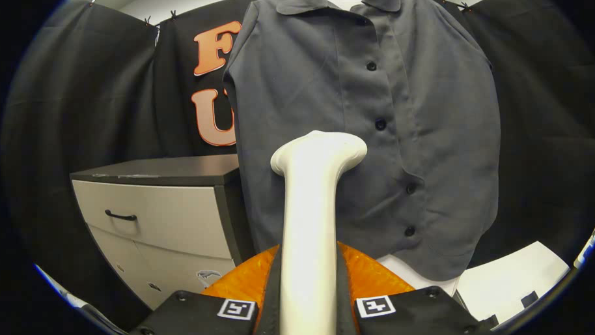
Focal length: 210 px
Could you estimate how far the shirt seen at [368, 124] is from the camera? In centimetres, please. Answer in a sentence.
Relative to the camera, the shirt seen at [368, 124] sits at a depth of 26.5 centimetres.
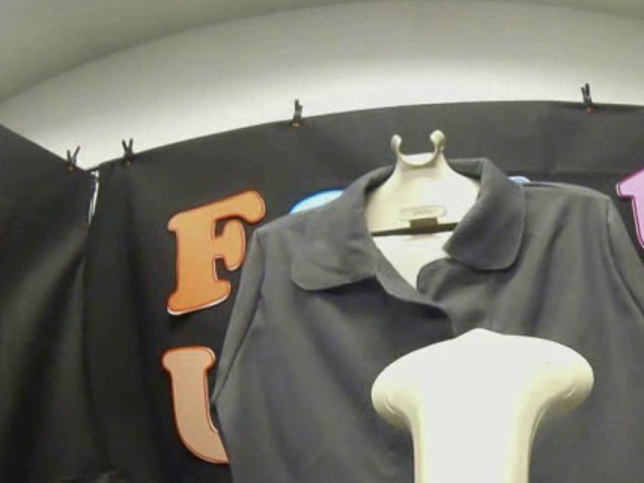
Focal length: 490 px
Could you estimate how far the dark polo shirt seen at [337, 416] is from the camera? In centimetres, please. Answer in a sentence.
Relative to the camera, the dark polo shirt seen at [337, 416] sits at a depth of 41.1 centimetres.
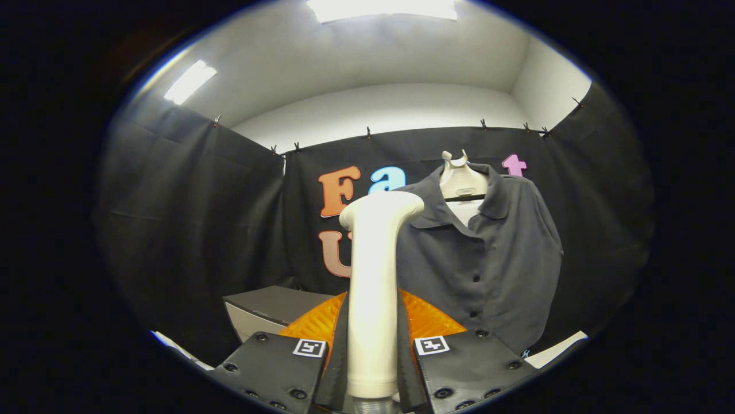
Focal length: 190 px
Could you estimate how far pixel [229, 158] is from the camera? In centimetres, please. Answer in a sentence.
Relative to the camera, pixel [229, 158] sits at a depth of 78.4 centimetres.
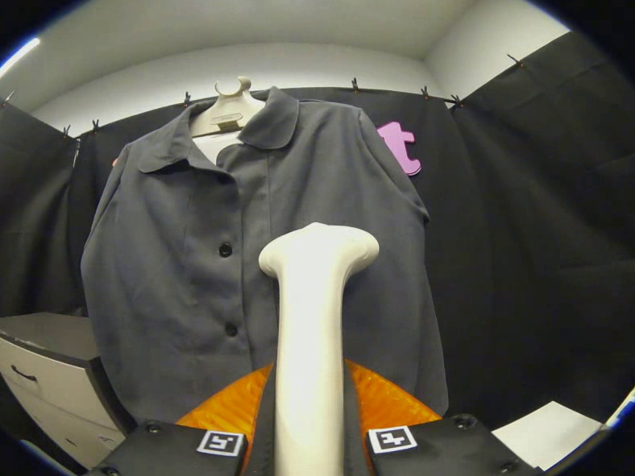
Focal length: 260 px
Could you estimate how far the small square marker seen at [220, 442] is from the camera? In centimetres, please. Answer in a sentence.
Relative to the camera, the small square marker seen at [220, 442] sits at a depth of 5.3 centimetres.
